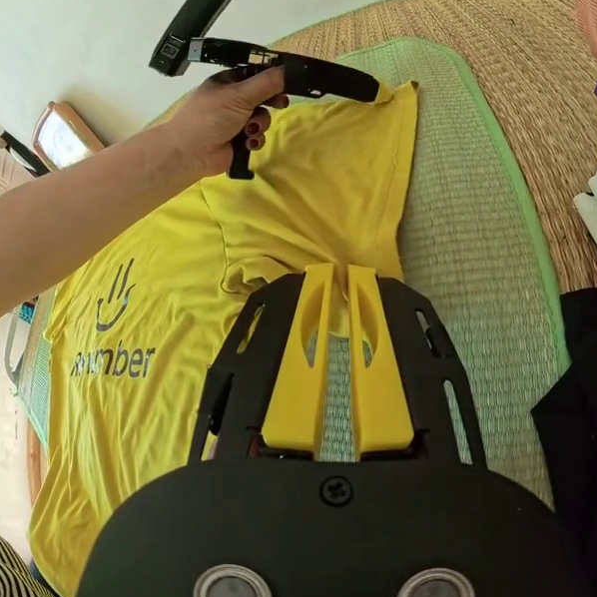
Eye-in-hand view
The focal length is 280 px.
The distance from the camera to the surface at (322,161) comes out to 24 centimeters.
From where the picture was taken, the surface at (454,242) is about 16 centimeters away.
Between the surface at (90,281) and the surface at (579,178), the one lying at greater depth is the surface at (90,281).
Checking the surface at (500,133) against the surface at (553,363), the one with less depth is the surface at (553,363).
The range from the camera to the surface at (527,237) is 13 centimeters.
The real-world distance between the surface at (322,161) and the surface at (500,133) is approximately 16 centimeters.
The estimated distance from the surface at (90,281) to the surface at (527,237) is 65 centimeters.
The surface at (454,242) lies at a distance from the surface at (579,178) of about 11 centimeters.
